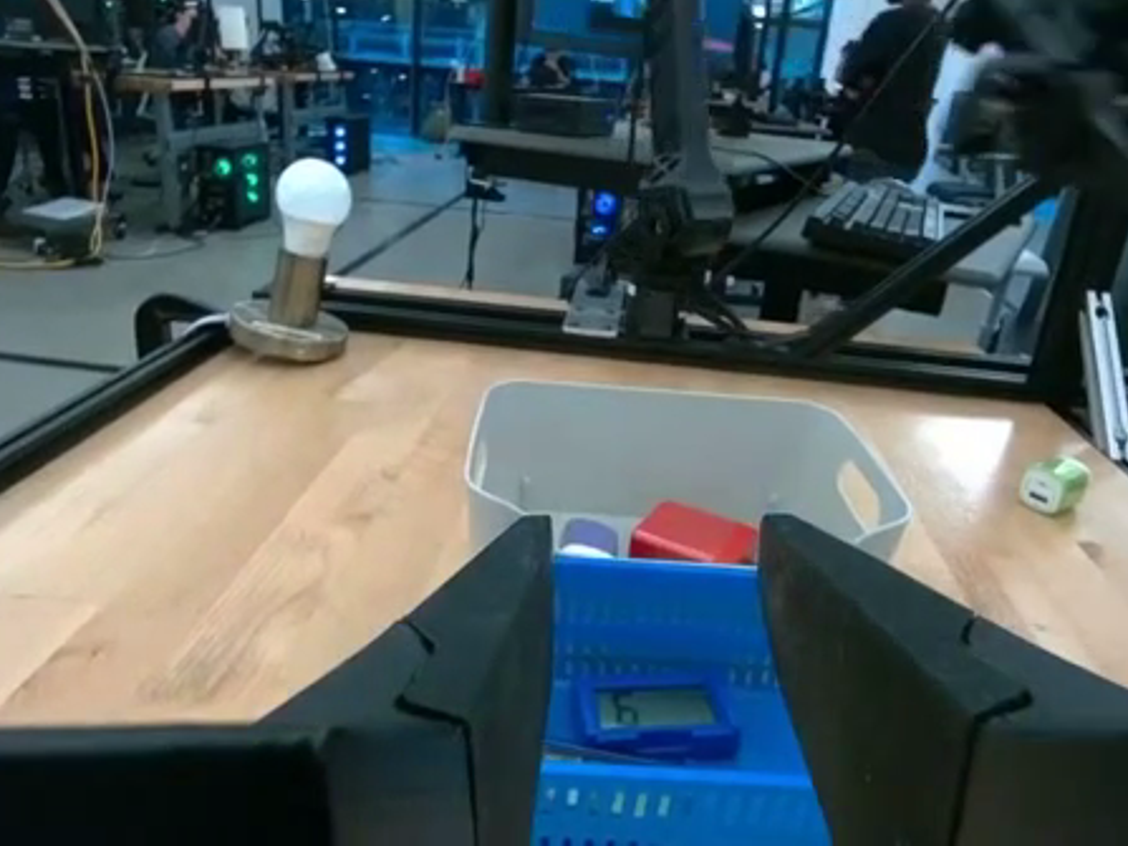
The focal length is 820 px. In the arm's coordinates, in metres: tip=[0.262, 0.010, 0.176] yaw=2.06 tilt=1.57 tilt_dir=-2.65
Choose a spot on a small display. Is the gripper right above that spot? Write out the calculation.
Small display: pixel (652, 713)
Going straight down, the gripper lands: below the picture
Error right in the picture ≈ 0.031 m
Error up in the picture ≈ 0.160 m
Picture right, in the arm's axes = (cos(yaw), sin(yaw)) = (cos(2.06), sin(2.06)) = (-0.470, 0.883)
Picture up, in the arm's axes = (-sin(yaw), cos(yaw)) = (-0.883, -0.470)
Move = error right * picture right + error up * picture up = 0.031 * (-0.470, 0.883) + 0.160 * (-0.883, -0.470) = (-0.156, -0.048) m
New position = tip + move = (0.262, 0.010) + (-0.156, -0.048) = (0.106, -0.038) m
Distance to move = sqrt((-0.156)^2 + (-0.048)^2) = 0.163 m
Lined up (within 0.02 m)? 0.163 >= 0.02, so no
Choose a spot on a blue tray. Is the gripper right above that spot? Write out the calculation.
Blue tray: pixel (652, 619)
Going straight down, the gripper lands: below the picture
Error right in the picture ≈ 0.031 m
Error up in the picture ≈ 0.193 m
Picture right, in the arm's axes = (cos(yaw), sin(yaw)) = (cos(2.06), sin(2.06)) = (-0.470, 0.883)
Picture up, in the arm's axes = (-sin(yaw), cos(yaw)) = (-0.883, -0.470)
Move = error right * picture right + error up * picture up = 0.031 * (-0.470, 0.883) + 0.193 * (-0.883, -0.470) = (-0.185, -0.063) m
New position = tip + move = (0.262, 0.010) + (-0.185, -0.063) = (0.077, -0.053) m
Distance to move = sqrt((-0.185)^2 + (-0.063)^2) = 0.195 m
Lined up (within 0.02 m)? 0.195 >= 0.02, so no
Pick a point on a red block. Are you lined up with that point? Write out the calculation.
Red block: pixel (695, 539)
Going straight down, the gripper lands: below the picture
Error right in the picture ≈ 0.059 m
Error up in the picture ≈ 0.266 m
Picture right, in the arm's axes = (cos(yaw), sin(yaw)) = (cos(2.06), sin(2.06)) = (-0.470, 0.883)
Picture up, in the arm's axes = (-sin(yaw), cos(yaw)) = (-0.883, -0.470)
Move = error right * picture right + error up * picture up = 0.059 * (-0.470, 0.883) + 0.266 * (-0.883, -0.470) = (-0.263, -0.073) m
New position = tip + move = (0.262, 0.010) + (-0.263, -0.073) = (-0.001, -0.063) m
Distance to move = sqrt((-0.263)^2 + (-0.073)^2) = 0.273 m
Lined up (within 0.02 m)? 0.273 >= 0.02, so no
